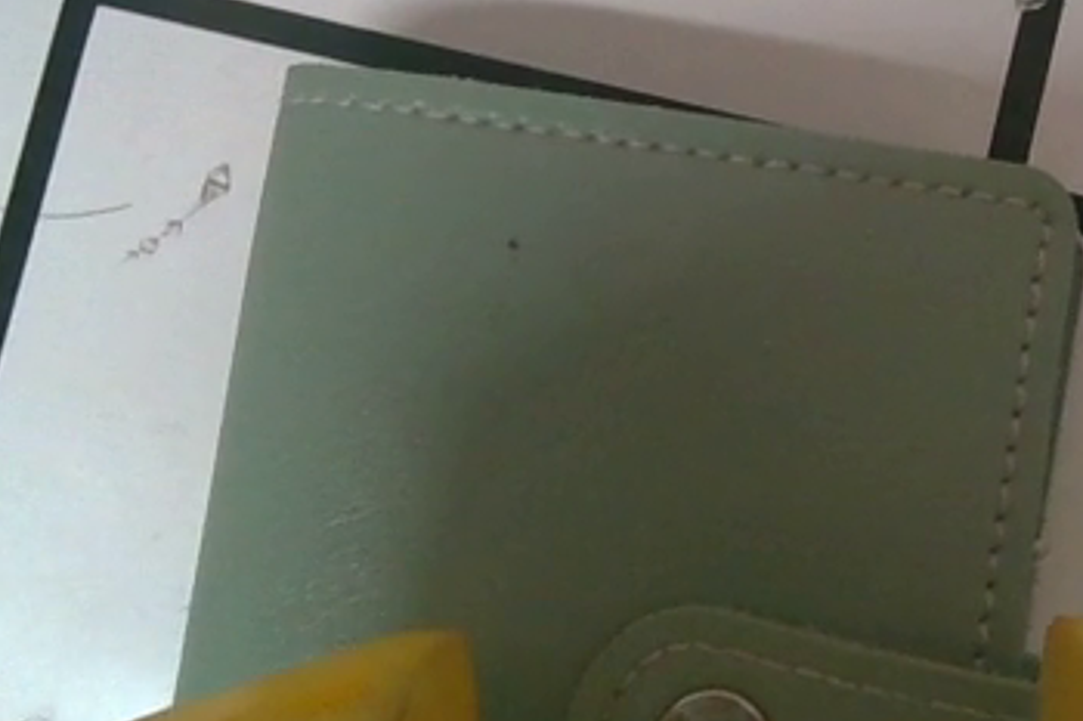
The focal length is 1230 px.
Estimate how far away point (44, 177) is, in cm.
13.0
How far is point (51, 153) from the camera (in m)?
0.130
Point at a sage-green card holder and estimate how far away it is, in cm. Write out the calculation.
Location: (731, 462)
Opposite edges: (208, 514), (1037, 530)
Apparent size = √((1037 - 208)² + (530 - 514)²) = 829 px
Actual size ≈ 7.4 cm
Distance from the camera = focal length × actual size / apparent size = 1230 × 7.4 / 829 = 11.0 cm
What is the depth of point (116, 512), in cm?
12.7
